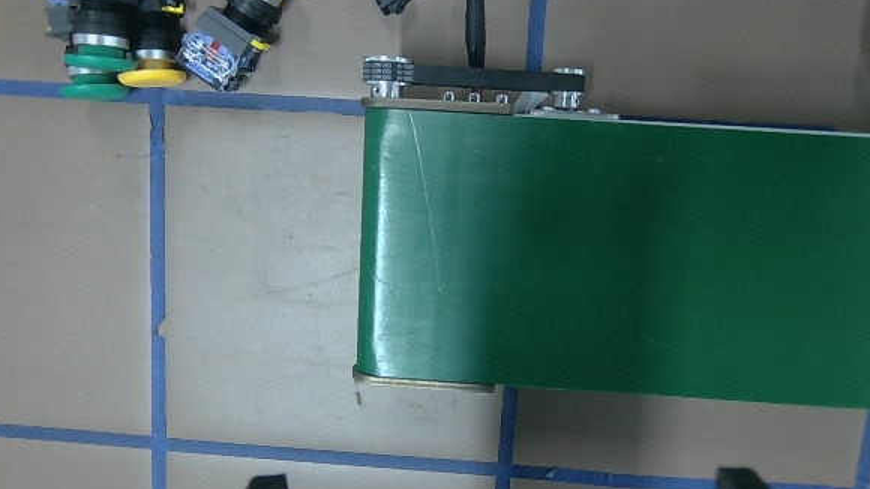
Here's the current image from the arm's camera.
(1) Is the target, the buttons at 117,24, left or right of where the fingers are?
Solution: left
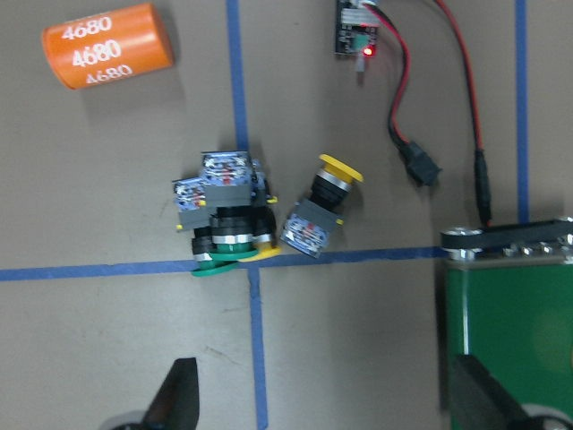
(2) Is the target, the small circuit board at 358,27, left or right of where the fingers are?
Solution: right
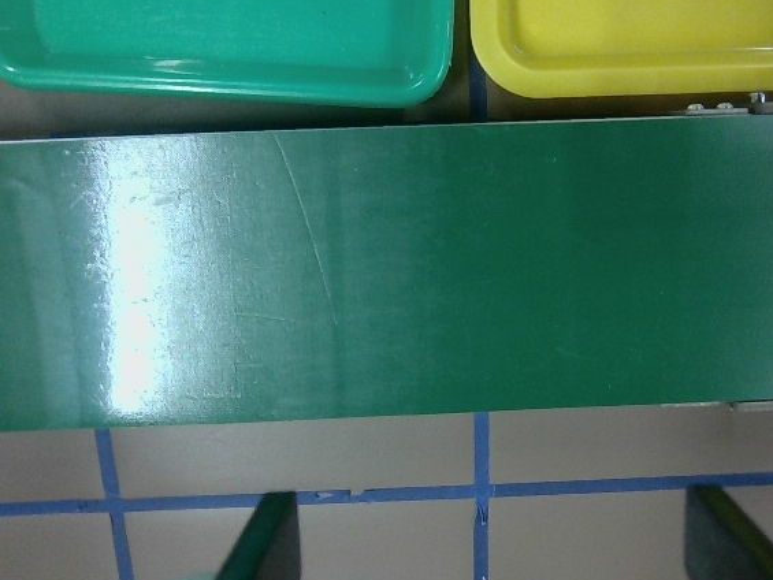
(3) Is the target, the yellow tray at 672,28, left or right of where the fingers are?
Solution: right
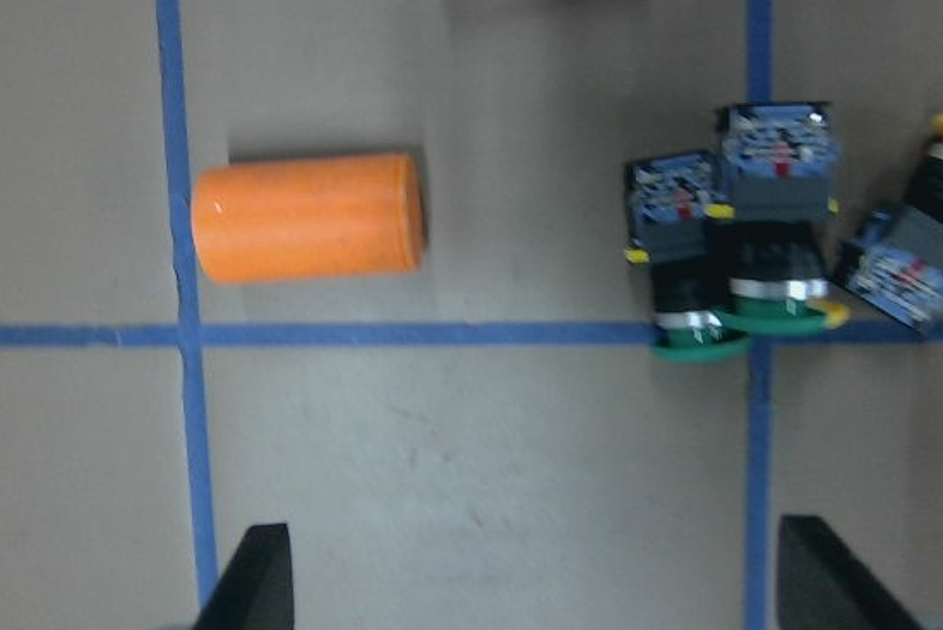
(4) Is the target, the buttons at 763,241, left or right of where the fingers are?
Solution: right
